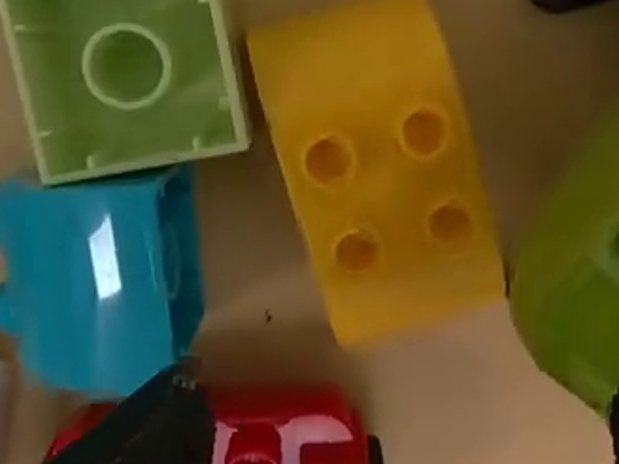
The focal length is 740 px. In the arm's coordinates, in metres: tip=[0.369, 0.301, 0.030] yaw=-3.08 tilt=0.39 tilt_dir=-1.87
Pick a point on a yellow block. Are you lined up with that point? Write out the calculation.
Yellow block: pixel (385, 166)
Spot straight below the gripper: (380, 318)
Offset right in the image ≈ 0.002 m
Offset up in the image ≈ 0.027 m
Image right, in the arm's axes = (cos(yaw), sin(yaw)) = (cos(-3.08), sin(-3.08)) = (-0.998, -0.062)
Image up, in the arm's axes = (-sin(yaw), cos(yaw)) = (0.062, -0.998)
Move = offset right × image right + offset up × image up = 0.002 × (-0.998, -0.062) + 0.027 × (0.062, -0.998) = (0.000, -0.027) m
Target = tip + move = (0.369, 0.301) + (0.000, -0.027) = (0.369, 0.274) m
Length of the move = √(0.000² + (-0.027)²) = 0.027 m
Lined up (within 0.02 m)? 0.027 ≥ 0.02, so no
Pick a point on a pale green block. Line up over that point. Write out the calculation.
Pale green block: pixel (125, 63)
Spot straight below the gripper: (380, 318)
Offset right in the image ≈ -0.040 m
Offset up in the image ≈ 0.045 m
Image right, in the arm's axes = (cos(yaw), sin(yaw)) = (cos(-3.08), sin(-3.08)) = (-0.998, -0.062)
Image up, in the arm's axes = (-sin(yaw), cos(yaw)) = (0.062, -0.998)
Move = offset right × image right + offset up × image up = -0.040 × (-0.998, -0.062) + 0.045 × (0.062, -0.998) = (0.043, -0.042) m
Target = tip + move = (0.369, 0.301) + (0.043, -0.042) = (0.412, 0.259) m
Length of the move = √(0.043² + (-0.042)²) = 0.060 m
Lined up already (within 0.02 m)? 0.060 ≥ 0.02, so no
